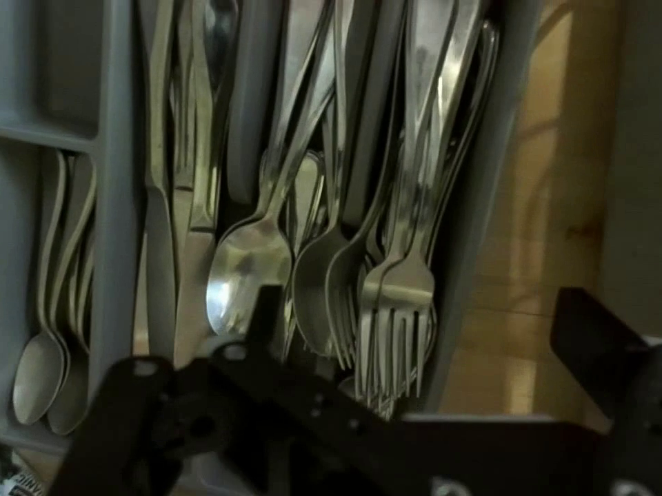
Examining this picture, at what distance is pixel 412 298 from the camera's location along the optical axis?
24.8cm

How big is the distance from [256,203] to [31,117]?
0.426 ft

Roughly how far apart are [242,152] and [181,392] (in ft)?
0.535

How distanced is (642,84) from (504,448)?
16.3cm

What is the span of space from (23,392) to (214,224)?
16.1cm

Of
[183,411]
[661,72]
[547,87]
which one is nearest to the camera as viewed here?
[183,411]

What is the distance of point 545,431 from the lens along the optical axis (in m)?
0.094

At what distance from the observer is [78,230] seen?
0.285 metres

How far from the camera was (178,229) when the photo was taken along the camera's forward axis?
274 mm

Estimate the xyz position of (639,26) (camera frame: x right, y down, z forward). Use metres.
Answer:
(0.118, -0.085, 0.196)

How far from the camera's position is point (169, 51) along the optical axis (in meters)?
0.242

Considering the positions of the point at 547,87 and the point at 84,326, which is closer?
the point at 547,87

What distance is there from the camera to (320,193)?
269mm

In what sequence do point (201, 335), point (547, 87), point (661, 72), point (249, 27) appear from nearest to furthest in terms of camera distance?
point (661, 72), point (249, 27), point (547, 87), point (201, 335)

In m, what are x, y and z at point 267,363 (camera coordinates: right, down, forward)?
(-0.014, 0.026, 0.112)

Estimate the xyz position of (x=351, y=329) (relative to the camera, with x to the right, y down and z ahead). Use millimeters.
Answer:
(10, 42, 263)

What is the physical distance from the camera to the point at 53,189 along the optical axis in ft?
0.945

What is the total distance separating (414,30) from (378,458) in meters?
0.206

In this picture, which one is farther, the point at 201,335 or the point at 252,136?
the point at 201,335

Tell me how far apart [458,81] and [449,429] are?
18.7cm

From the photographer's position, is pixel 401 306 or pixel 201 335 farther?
pixel 201 335

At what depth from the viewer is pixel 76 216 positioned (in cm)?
28.6

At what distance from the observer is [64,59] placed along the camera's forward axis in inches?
10.84
